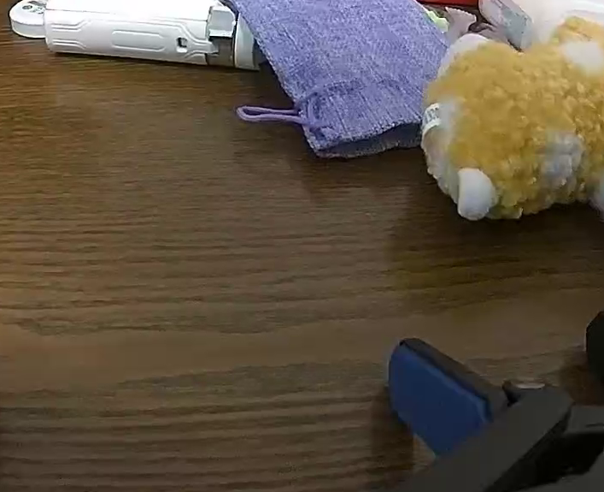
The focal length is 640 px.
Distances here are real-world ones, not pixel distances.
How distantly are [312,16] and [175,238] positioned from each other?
12.1 cm

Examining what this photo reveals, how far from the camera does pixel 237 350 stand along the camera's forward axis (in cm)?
16.8

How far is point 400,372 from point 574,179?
0.337 ft

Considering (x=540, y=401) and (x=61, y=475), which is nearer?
(x=540, y=401)

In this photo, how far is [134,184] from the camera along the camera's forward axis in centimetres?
21.3

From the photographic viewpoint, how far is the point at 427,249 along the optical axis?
207mm

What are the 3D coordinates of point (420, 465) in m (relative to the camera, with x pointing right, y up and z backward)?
(0.030, -0.053, -0.149)

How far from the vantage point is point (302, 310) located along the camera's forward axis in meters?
0.182

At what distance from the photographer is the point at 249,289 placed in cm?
18.5

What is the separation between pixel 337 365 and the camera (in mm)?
169

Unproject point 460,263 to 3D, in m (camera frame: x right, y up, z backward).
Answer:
(0.052, -0.006, -0.204)

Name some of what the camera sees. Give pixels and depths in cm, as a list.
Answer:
- plush toy [570,138]: 19.2 cm
- purple cloth pouch [322,35]: 25.2 cm

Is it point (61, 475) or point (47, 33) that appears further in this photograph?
point (47, 33)

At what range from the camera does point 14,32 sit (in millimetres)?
290

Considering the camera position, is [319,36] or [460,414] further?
[319,36]

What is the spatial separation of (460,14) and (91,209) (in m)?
0.242

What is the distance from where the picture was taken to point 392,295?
190mm

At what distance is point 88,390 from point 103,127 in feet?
0.394
